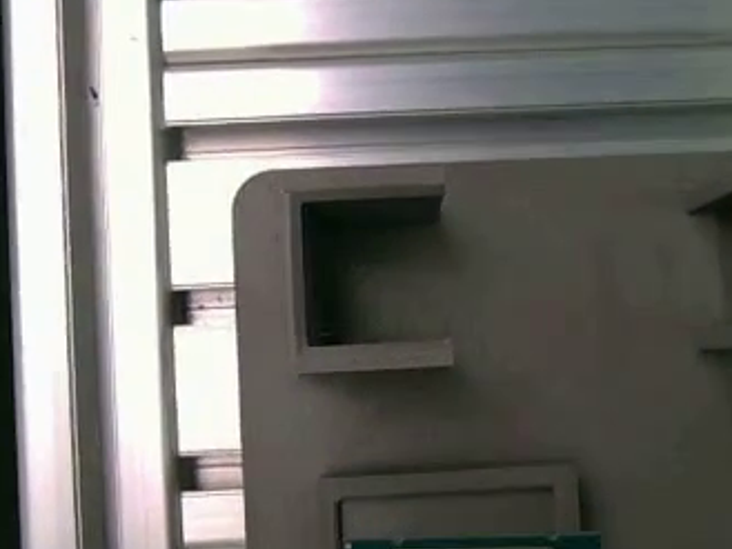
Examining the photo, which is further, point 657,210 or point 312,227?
point 657,210

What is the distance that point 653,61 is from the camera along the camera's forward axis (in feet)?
0.715

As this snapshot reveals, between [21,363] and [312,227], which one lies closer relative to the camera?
[312,227]

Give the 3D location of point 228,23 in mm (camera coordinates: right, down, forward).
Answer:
(-34, -62, 222)

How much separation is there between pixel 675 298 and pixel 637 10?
2.89 inches

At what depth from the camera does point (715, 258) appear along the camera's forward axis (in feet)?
0.676

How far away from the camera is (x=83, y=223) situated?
0.218 meters

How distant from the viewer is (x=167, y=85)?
0.723 feet

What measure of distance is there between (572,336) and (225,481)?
90 mm

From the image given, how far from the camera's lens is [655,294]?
8.11 inches

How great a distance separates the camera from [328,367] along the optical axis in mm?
168

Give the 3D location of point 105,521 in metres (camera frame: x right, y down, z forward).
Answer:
(-0.062, 0.059, 0.213)

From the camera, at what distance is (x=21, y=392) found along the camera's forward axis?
21.4 centimetres

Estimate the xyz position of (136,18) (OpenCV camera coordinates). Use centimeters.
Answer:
(-5.6, -6.2, 22.1)

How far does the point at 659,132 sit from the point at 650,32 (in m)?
0.025

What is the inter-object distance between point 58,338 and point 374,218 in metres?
0.082

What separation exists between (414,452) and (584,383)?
0.043m

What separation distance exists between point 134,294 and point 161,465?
0.136ft

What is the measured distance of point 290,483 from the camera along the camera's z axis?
20.5cm

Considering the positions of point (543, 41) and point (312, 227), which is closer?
point (312, 227)

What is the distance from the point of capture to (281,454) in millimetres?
206
